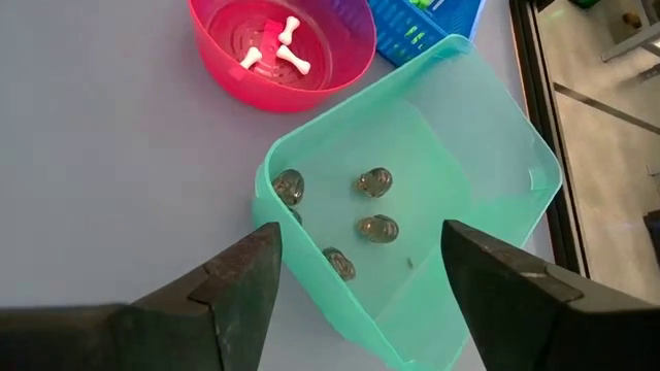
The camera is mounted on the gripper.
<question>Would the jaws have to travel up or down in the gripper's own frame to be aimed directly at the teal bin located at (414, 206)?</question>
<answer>In the tool frame, the vertical direction toward the teal bin located at (414, 206) is down.</answer>
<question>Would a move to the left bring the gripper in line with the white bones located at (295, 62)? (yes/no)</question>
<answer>yes</answer>
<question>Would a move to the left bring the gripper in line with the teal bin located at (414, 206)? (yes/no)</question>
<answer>no</answer>
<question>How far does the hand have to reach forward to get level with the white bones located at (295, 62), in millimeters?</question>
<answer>151 millimeters.</answer>
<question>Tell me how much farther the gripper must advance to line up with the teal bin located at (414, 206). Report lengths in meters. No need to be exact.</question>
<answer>About 0.13 meters, forward only.</answer>
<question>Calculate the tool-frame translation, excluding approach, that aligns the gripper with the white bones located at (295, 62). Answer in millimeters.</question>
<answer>You'd move 34 millimeters to the left and 54 millimeters up.</answer>
